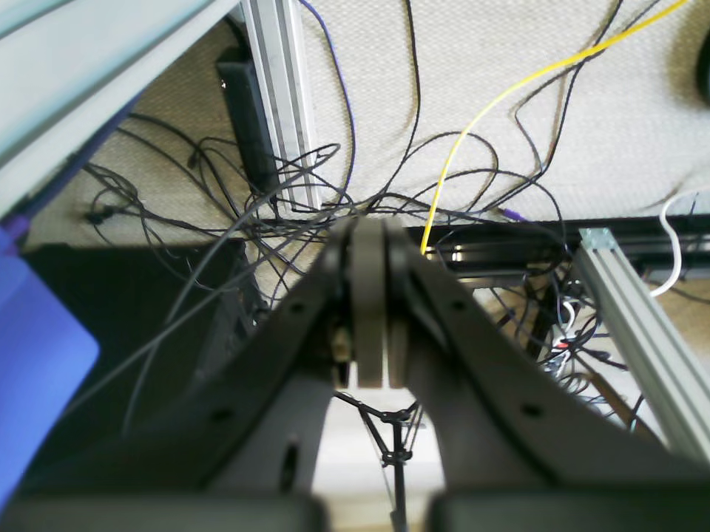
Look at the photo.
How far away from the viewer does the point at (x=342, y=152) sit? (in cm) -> 66.2 cm.
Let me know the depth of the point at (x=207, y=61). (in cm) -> 57.9 cm.
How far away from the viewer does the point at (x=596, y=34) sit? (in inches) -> 20.6 in.
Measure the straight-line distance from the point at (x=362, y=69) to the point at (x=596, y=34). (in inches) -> 12.5 in.
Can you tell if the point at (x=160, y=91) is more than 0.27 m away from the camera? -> Yes.
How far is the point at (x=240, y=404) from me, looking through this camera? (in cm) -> 6.2 cm.
